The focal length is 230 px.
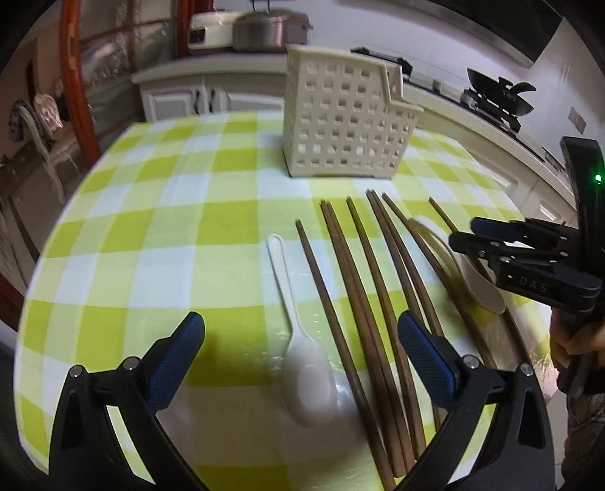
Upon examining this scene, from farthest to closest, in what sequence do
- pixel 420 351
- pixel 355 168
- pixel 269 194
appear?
pixel 355 168 → pixel 269 194 → pixel 420 351

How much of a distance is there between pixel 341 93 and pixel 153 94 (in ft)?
3.004

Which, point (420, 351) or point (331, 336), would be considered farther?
point (331, 336)

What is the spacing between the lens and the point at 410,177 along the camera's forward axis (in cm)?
30.3

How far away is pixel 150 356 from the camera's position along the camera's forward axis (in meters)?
0.070

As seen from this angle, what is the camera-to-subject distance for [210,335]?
14.5cm

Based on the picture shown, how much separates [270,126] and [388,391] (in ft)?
1.305

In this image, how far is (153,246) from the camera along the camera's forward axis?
0.604 feet

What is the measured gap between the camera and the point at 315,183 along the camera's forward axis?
26.1 centimetres

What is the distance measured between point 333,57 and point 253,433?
0.956 ft

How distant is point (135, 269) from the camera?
167 millimetres

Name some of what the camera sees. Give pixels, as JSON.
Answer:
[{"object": "wok", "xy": [498, 96]}]

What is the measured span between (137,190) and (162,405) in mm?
263

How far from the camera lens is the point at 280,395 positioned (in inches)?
4.97

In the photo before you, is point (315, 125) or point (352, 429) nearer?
point (352, 429)

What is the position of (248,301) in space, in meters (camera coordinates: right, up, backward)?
(-0.039, -0.039, -0.165)

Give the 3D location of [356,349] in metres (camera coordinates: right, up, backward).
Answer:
(0.039, -0.071, -0.150)

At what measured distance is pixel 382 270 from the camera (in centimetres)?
19.4
